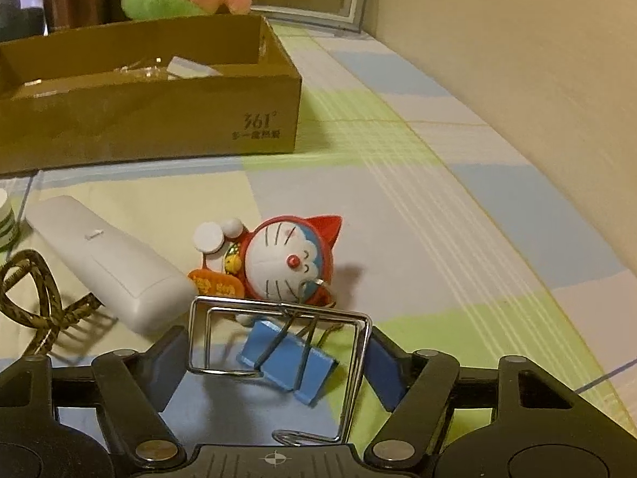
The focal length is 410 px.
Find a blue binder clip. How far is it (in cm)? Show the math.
Location: (297, 366)
Edge pixels: (252, 325), (329, 374)
Size in pixels = √((329 − 252)² + (374 − 325)²) = 91 px
Physical size ≈ 3.8 cm
Depth = focal length × physical size / size in pixels = 410 × 3.8 / 91 = 17.1 cm
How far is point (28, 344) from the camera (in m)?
0.176
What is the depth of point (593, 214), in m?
0.284
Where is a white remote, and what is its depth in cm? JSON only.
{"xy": [129, 278], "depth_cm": 17.4}
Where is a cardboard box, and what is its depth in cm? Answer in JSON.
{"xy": [66, 98], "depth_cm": 24.5}
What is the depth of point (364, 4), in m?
0.557
